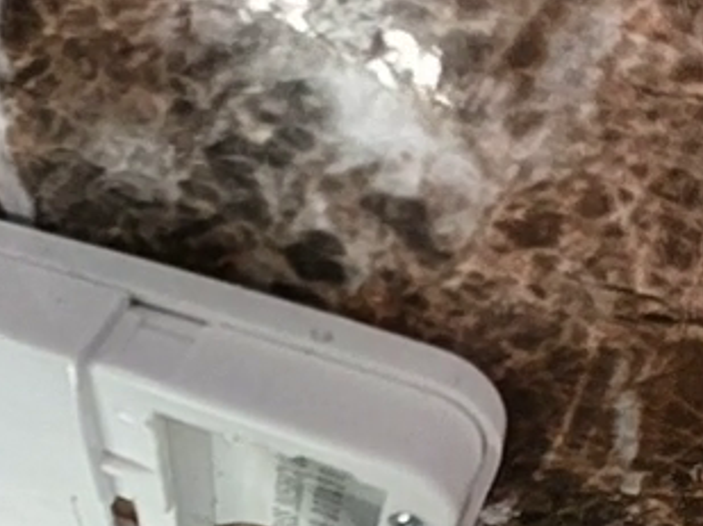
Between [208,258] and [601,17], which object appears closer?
[601,17]

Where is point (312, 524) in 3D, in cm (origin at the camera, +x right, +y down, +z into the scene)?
(-0.3, 2.5, 7.1)

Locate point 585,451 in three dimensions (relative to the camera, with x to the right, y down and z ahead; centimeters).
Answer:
(2.3, 1.8, 7.2)

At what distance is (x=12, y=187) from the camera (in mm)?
76

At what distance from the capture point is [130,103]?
0.065 m

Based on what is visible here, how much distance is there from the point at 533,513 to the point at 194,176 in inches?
1.96

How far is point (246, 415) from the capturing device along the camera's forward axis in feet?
0.201

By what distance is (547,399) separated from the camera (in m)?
0.070

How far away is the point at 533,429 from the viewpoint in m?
0.073

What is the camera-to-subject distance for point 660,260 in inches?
2.27

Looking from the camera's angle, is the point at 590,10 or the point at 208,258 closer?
the point at 590,10

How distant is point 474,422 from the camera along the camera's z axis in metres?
0.065

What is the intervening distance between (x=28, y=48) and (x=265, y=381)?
3.6 centimetres

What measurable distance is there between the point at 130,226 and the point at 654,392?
51mm

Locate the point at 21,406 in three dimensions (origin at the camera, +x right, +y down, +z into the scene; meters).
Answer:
(-0.031, 0.013, 0.068)

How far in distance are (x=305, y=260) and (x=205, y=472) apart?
23 mm

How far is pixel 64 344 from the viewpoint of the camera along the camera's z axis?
2.48 inches

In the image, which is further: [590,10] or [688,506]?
[688,506]

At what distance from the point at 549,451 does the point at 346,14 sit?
0.149 ft

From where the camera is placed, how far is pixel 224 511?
76mm

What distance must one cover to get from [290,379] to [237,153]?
19mm
